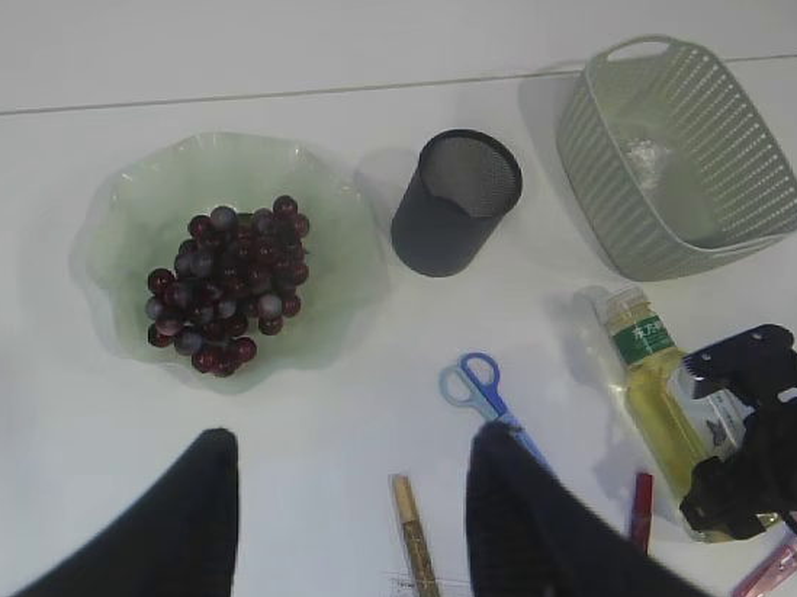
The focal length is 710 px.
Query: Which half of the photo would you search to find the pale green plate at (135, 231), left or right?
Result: left
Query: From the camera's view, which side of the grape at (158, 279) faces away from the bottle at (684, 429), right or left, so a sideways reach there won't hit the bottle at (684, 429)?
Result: left
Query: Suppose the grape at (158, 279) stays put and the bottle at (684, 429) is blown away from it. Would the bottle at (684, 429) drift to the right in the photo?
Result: yes
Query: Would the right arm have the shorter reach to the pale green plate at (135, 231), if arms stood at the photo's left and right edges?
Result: no
